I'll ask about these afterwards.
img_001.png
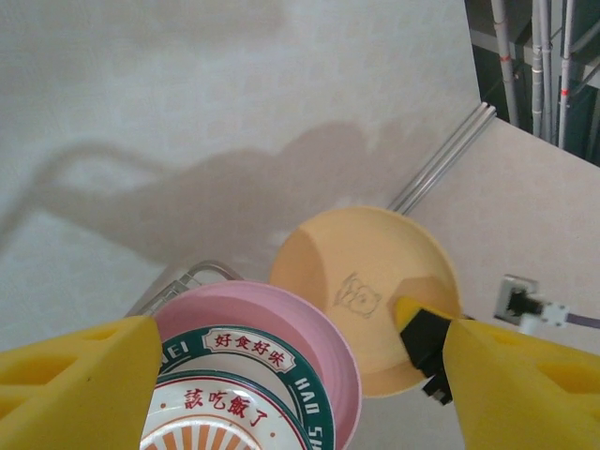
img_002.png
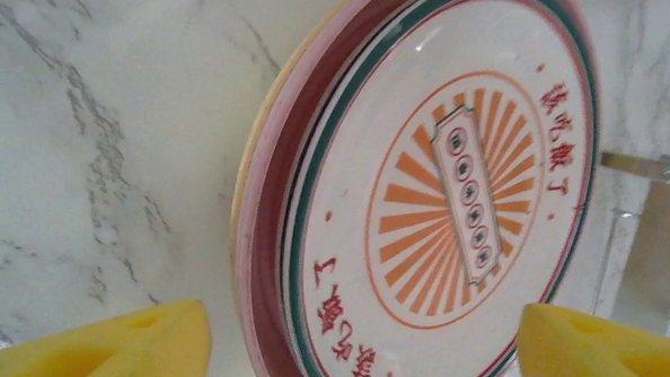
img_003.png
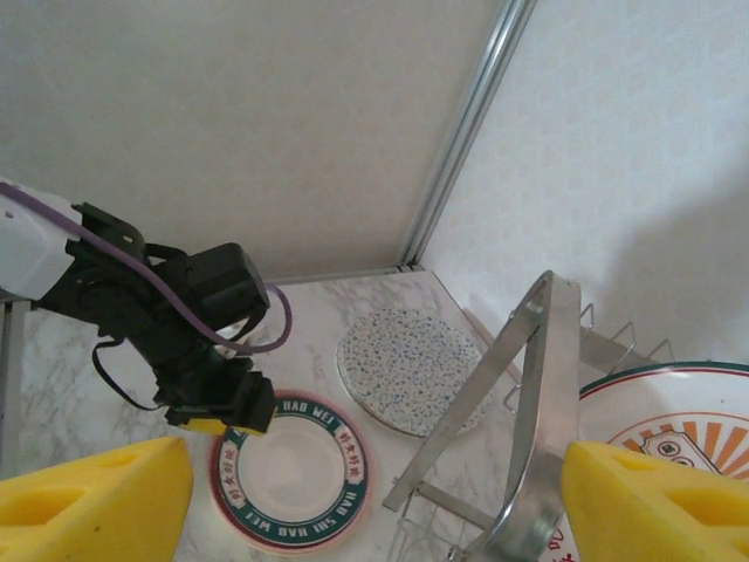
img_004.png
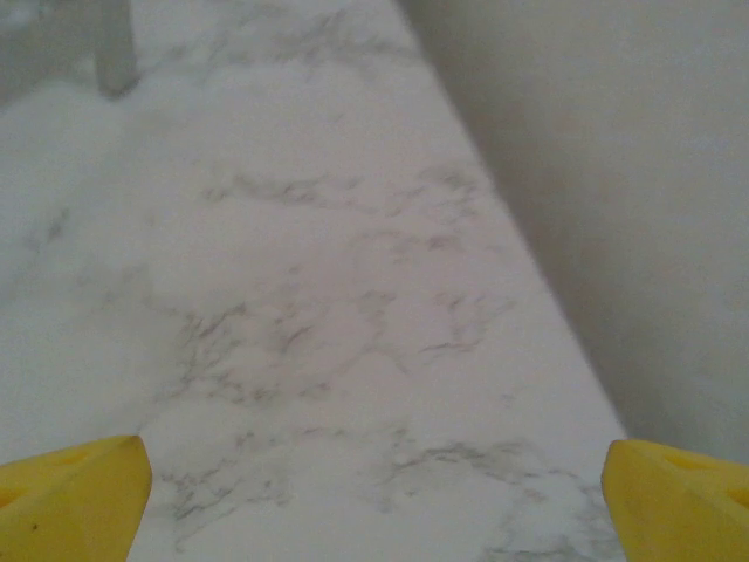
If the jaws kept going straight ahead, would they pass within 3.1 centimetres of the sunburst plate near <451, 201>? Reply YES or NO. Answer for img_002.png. NO
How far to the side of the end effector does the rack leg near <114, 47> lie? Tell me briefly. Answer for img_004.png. 12.9 centimetres left, roughly.
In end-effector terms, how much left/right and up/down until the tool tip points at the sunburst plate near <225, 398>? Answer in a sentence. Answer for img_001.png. It needs 5.5 centimetres left and 16.3 centimetres down.
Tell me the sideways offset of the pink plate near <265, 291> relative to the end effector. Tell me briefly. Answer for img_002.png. 2.8 centimetres left, roughly.
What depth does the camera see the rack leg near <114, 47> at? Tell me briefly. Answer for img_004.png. About 22.2 centimetres.
